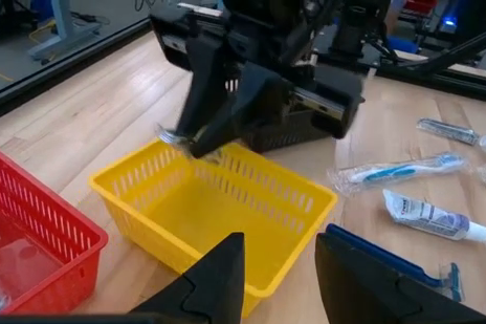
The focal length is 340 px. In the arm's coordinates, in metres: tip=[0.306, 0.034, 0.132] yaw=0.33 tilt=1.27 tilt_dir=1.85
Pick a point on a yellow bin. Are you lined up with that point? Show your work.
Yellow bin: pixel (181, 200)
Going straight down, the gripper lands: below the image
Error right in the image ~ -0.057 m
Error up in the image ~ 0.165 m
Image right, in the arm's axes = (cos(yaw), sin(yaw)) = (cos(0.33), sin(0.33)) = (0.946, 0.324)
Image up, in the arm's axes = (-sin(yaw), cos(yaw)) = (-0.324, 0.946)
Move = error right * image right + error up * image up = -0.057 * (0.946, 0.324) + 0.165 * (-0.324, 0.946) = (-0.107, 0.138) m
Target = tip + move = (0.306, 0.034) + (-0.107, 0.138) = (0.199, 0.172) m
Distance to move = sqrt((-0.107)**2 + 0.138**2) = 0.175 m
Lined up (within 0.02 m)? 0.175 >= 0.02, so no
